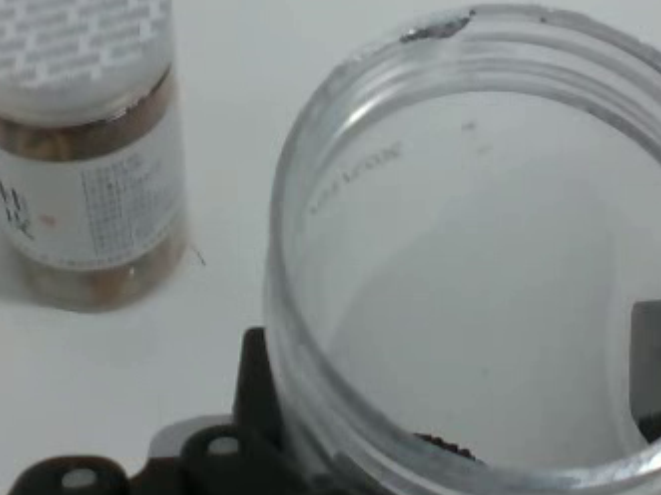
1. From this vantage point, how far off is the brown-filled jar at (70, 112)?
It's 31.8 cm away.
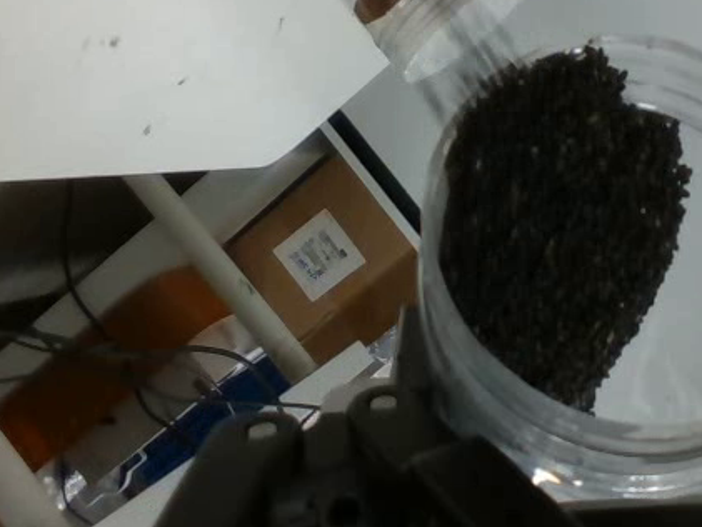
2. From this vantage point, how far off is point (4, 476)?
It's 81.5 cm away.
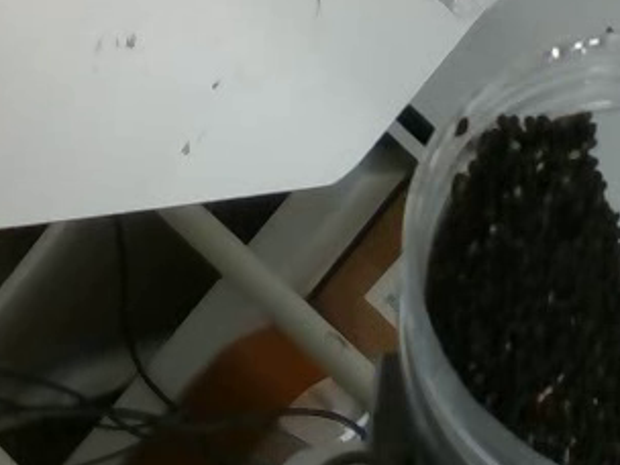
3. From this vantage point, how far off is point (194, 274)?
It's 148.5 cm away.
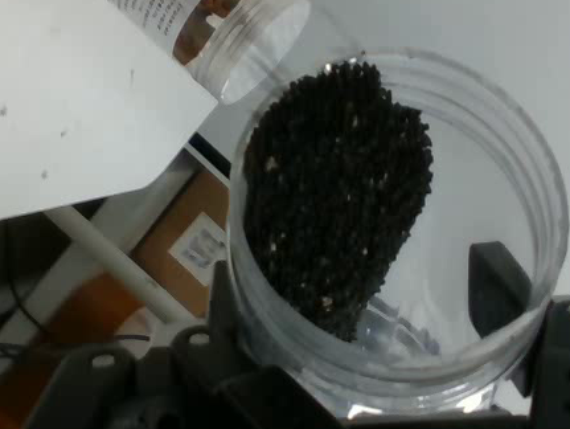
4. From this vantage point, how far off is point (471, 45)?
It's 95.3 cm away.
